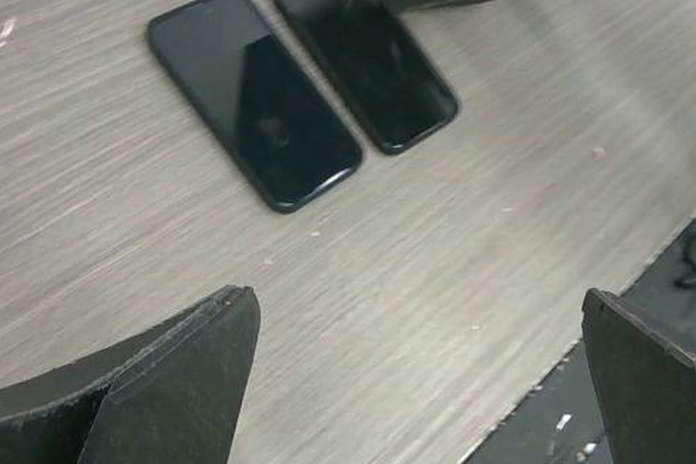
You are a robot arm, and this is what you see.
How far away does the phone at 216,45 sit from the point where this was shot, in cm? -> It's roughly 35.9 cm from the lens.
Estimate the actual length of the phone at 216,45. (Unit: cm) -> close to 15.0 cm
